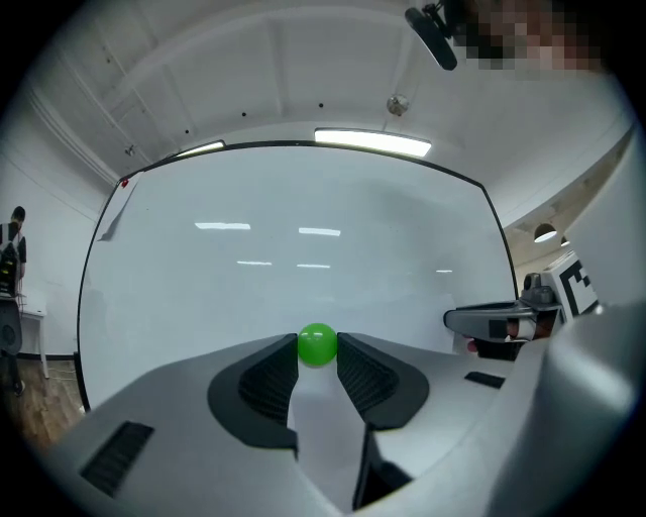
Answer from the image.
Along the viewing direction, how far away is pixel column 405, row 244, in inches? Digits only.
8.8
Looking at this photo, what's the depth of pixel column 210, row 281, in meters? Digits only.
0.183
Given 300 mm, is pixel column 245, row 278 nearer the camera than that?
Yes
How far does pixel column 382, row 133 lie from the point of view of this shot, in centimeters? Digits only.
115.4
